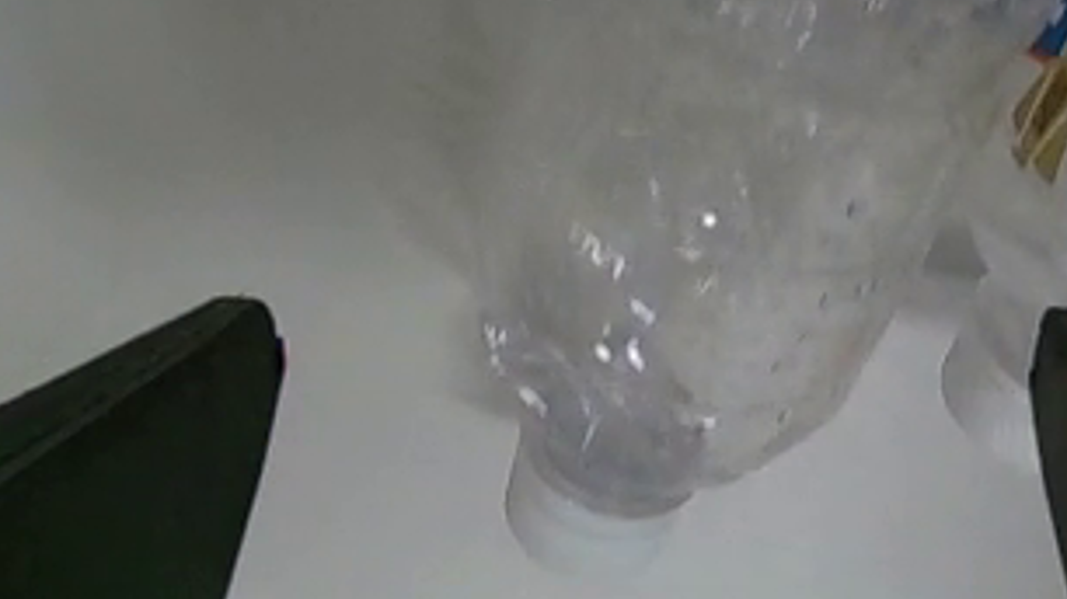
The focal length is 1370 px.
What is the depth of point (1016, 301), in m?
0.207
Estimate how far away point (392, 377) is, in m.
0.263
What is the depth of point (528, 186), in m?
0.236
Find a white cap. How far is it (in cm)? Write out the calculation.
Pixel: (570, 534)
Edges: (509, 475), (644, 562)
Span in the image = √((644 - 509)² + (562 - 475)²) = 161 px
Actual span ≈ 2.8 cm
Depth = focal length · actual span / span in the image = 1370 · 2.8 / 161 = 23.8 cm
